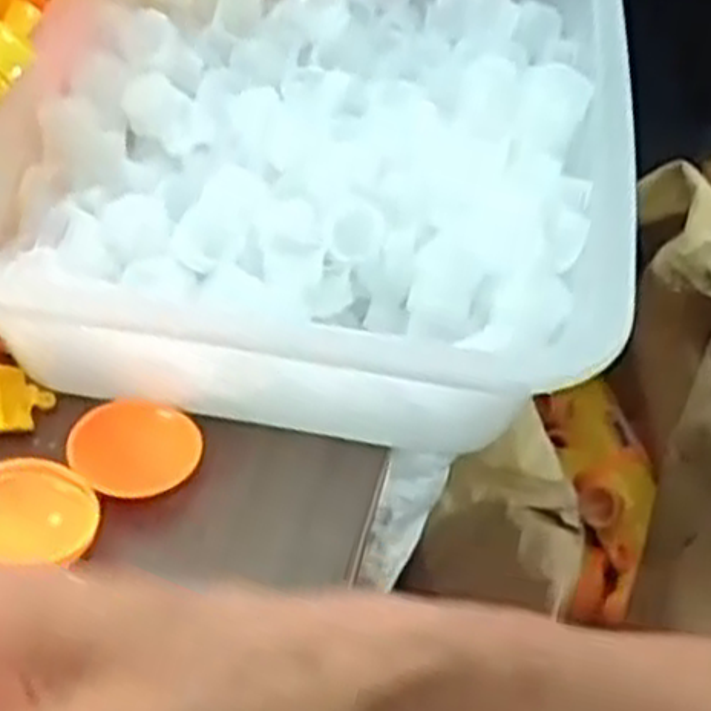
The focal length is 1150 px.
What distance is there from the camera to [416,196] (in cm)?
53.9

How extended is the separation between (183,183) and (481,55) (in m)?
0.197

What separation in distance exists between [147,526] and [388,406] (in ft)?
0.356

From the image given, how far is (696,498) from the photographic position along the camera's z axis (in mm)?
767

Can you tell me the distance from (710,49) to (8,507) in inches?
28.91

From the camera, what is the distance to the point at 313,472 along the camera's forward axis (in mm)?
491

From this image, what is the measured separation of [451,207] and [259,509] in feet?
0.551

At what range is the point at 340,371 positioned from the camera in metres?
0.425

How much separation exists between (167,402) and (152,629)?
0.850 ft

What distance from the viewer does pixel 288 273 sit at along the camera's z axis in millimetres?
509

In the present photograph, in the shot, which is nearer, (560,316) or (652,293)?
(560,316)

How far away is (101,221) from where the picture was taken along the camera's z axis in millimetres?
508

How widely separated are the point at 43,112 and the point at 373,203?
6.70 inches

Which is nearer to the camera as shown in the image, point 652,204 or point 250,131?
point 250,131

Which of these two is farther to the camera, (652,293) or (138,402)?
(652,293)

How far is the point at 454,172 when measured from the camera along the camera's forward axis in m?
0.548

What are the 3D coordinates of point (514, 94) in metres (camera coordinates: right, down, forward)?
(0.081, -0.134, 0.594)

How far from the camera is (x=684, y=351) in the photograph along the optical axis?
86.6cm

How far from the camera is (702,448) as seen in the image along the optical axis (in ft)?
2.504

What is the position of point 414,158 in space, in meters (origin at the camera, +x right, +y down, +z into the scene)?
(0.028, -0.094, 0.550)

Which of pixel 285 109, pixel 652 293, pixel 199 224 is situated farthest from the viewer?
pixel 652 293

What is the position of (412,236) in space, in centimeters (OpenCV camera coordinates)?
(2.6, -5.5, 53.2)

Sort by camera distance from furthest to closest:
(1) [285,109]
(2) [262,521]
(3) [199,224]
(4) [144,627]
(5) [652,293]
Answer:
1. (5) [652,293]
2. (1) [285,109]
3. (3) [199,224]
4. (2) [262,521]
5. (4) [144,627]
